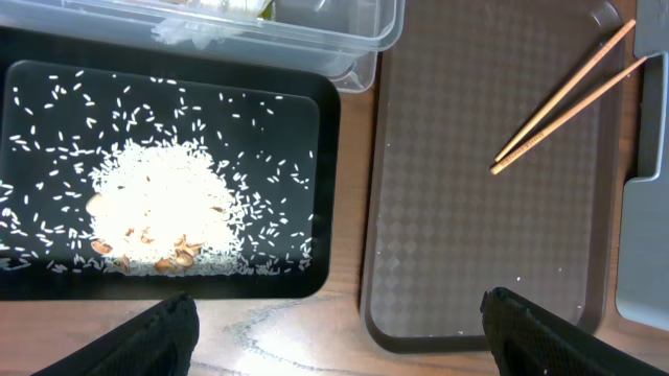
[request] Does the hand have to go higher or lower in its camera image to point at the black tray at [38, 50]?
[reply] up
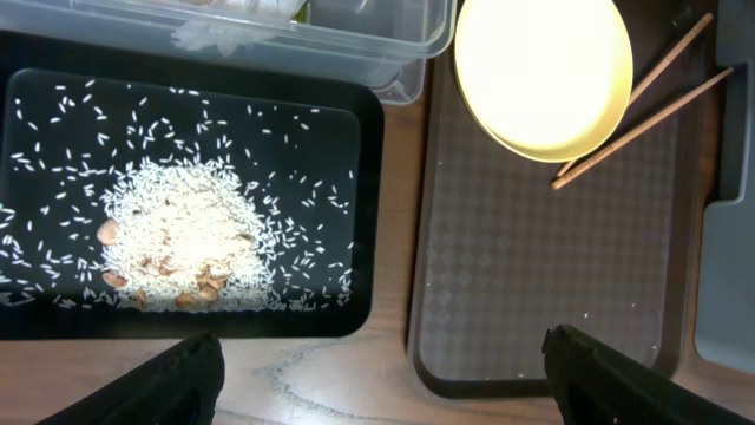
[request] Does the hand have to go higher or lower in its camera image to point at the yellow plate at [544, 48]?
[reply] up
